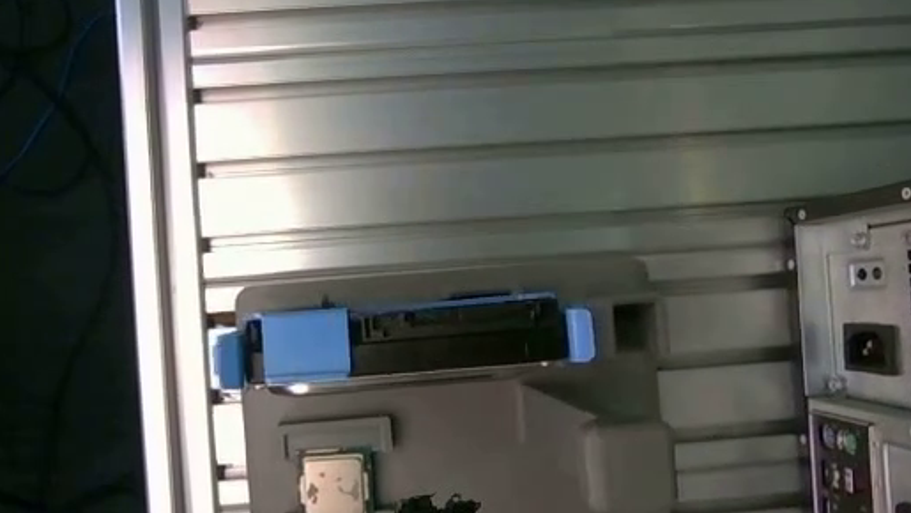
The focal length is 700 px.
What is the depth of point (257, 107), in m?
0.370
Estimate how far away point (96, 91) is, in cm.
117.2
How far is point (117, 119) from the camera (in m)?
1.173
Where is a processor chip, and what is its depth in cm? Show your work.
Pixel: (335, 476)
Edge pixels: (301, 488), (368, 488)
Size in the image = 368 - 301 = 67 px
Real size ≈ 3.3 cm
Depth = focal length · real size / size in the image = 700 · 3.3 / 67 = 34.5 cm
